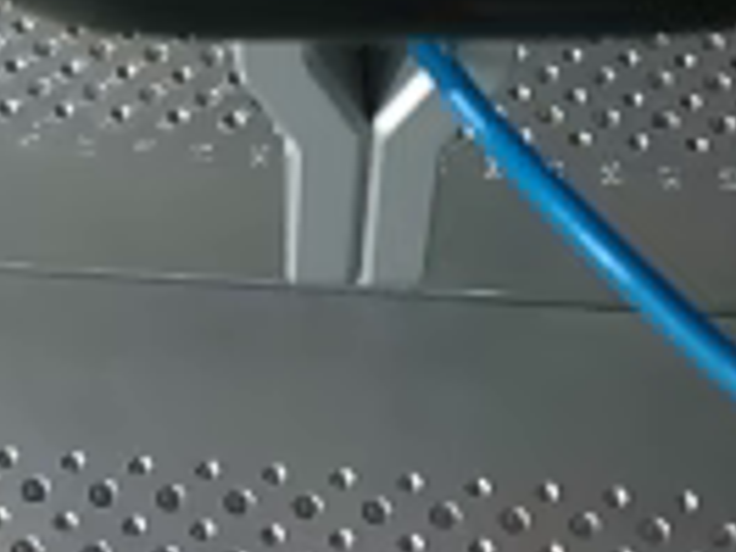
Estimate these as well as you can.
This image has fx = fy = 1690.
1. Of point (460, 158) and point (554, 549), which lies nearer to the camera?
Point (554, 549).
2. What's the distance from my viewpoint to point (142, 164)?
570 mm.
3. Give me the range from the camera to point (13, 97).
582 mm.
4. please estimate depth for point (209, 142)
578 mm.
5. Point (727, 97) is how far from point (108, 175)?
220 mm.
